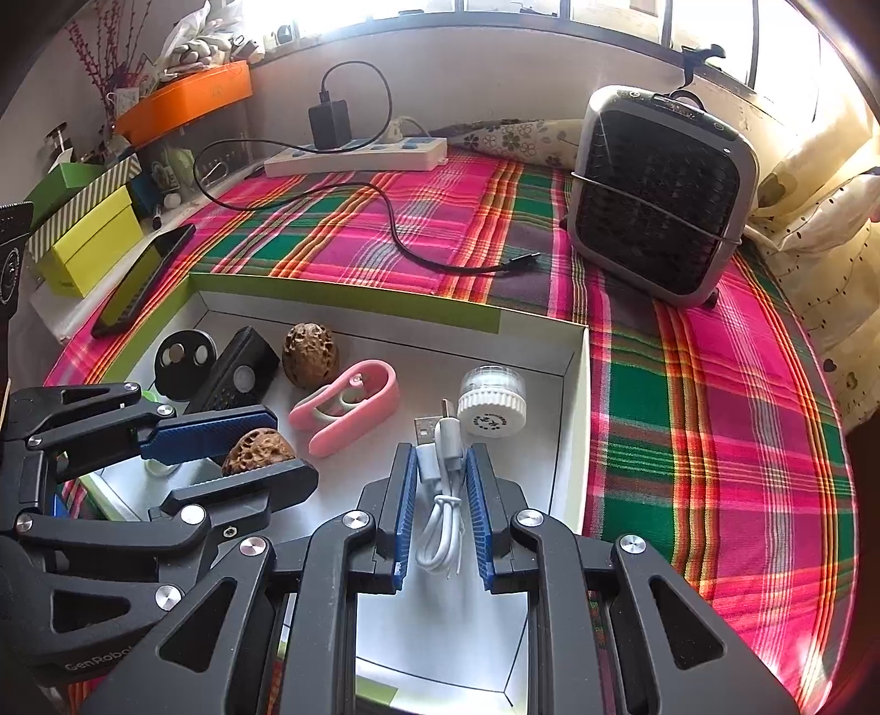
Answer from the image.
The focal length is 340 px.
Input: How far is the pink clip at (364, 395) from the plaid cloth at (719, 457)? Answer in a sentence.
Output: From the pink clip at (364, 395) to the plaid cloth at (719, 457) it is 18 cm.
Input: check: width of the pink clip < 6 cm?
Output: yep
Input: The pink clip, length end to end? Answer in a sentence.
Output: The span of the pink clip along its longest direction is 4 cm.
